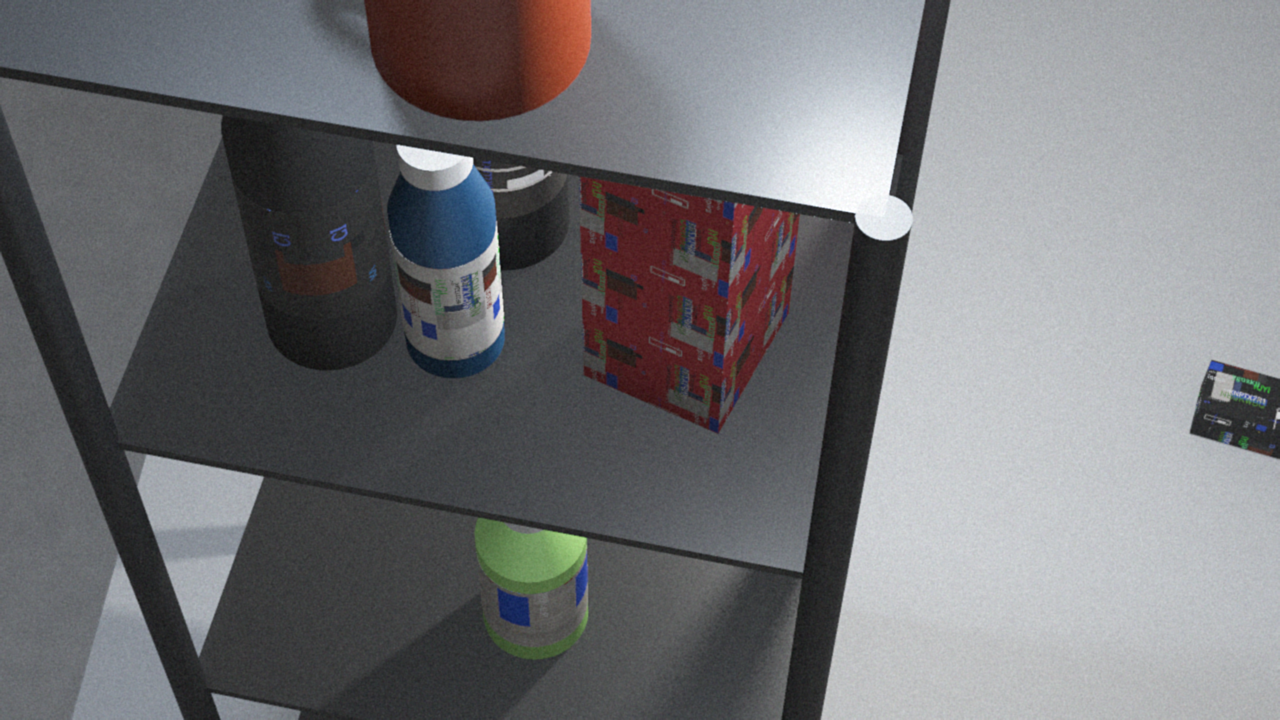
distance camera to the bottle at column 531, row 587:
111 centimetres.
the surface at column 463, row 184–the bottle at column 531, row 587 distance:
29 centimetres.
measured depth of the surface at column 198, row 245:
102 centimetres.
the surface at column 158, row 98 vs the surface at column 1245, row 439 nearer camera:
The surface at column 158, row 98.
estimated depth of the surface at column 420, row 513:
123 centimetres.
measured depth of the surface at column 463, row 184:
89 centimetres.
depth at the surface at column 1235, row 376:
155 centimetres.
